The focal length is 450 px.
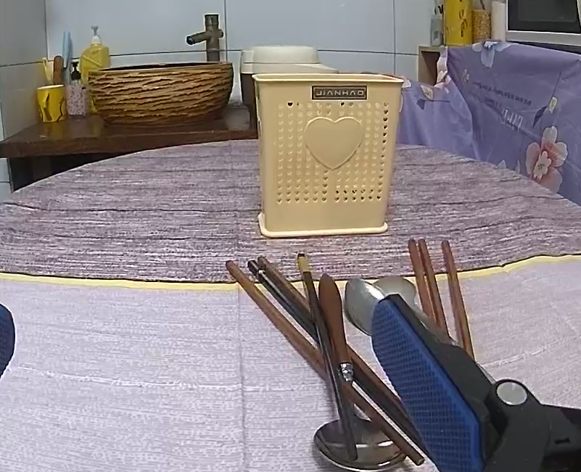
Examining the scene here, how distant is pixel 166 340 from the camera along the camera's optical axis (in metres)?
0.28

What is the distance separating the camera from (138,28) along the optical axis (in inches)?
48.19

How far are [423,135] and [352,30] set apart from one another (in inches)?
23.37

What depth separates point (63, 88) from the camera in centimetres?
110.7

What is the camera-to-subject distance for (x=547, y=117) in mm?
870

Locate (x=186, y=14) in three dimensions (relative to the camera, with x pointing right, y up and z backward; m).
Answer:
(-0.306, 0.691, -1.243)

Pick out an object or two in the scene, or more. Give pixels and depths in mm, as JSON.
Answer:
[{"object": "pale lilac tablecloth", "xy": [120, 414], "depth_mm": 216}, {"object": "heart", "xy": [326, 156], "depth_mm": 414}]

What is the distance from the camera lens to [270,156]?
40.7cm

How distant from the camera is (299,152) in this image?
1.340 ft

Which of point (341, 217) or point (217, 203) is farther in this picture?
point (217, 203)

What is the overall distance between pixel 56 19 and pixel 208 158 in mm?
920

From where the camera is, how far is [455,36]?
49.26 inches

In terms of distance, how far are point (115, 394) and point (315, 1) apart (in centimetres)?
139.4

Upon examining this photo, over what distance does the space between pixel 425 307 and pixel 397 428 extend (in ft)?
0.40

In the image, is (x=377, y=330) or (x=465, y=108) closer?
(x=377, y=330)

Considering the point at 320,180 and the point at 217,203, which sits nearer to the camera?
the point at 320,180

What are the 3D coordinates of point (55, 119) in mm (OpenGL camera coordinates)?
(-663, 326, -1106)

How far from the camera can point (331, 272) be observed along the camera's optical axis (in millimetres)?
381
